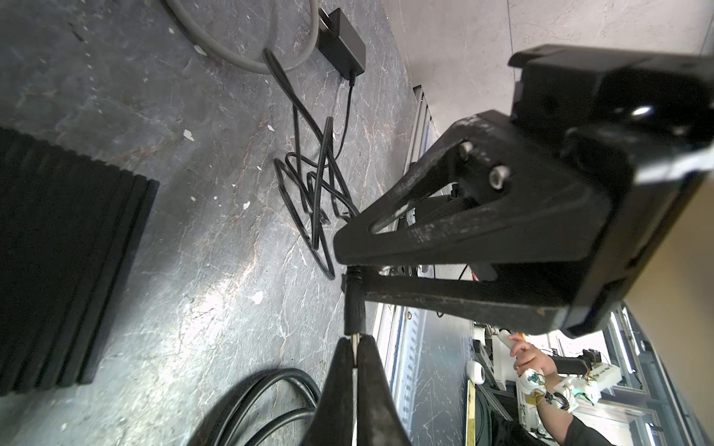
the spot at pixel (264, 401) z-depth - 15.5 centimeters
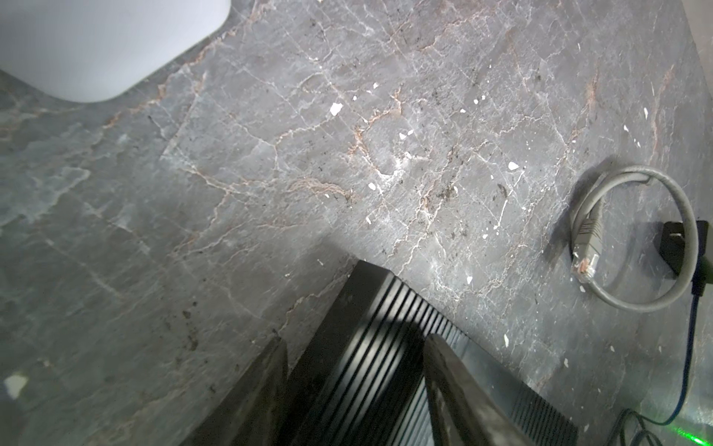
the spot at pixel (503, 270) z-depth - 15.4 centimeters
